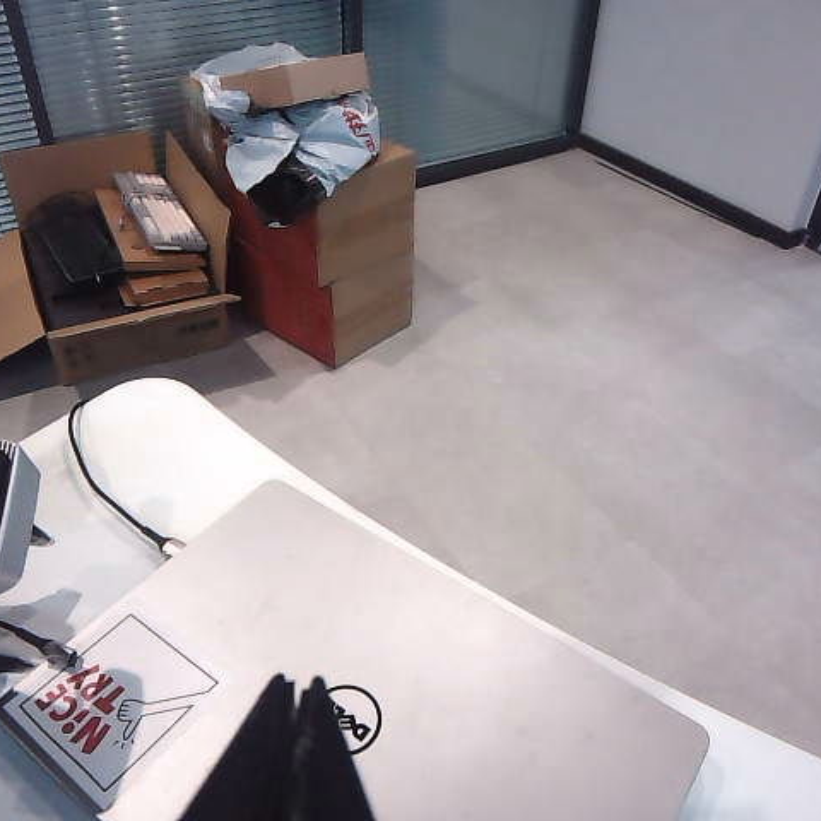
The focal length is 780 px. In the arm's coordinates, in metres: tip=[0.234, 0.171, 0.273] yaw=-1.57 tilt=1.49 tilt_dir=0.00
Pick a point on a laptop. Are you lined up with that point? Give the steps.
Laptop: at (502, 686)
Where the gripper would land if lowered vertically: below the image
Error right in the image ~ 0.085 m
Error up in the image ~ 0.209 m
Image right, in the arm's axes = (cos(yaw), sin(yaw)) = (cos(-1.57), sin(-1.57)) = (0.001, -1.000)
Image up, in the arm's axes = (-sin(yaw), cos(yaw)) = (1.000, 0.001)
Move = error right * image right + error up * image up = 0.085 * (0.001, -1.000) + 0.209 * (1.000, 0.001) = (0.209, -0.085) m
Target = tip + move = (0.234, 0.171) + (0.209, -0.085) = (0.443, 0.086) m
Length of the move = sqrt(0.209**2 + (-0.085)**2) = 0.226 m
Lined up (within 0.02 m)? 0.226 >= 0.02, so no
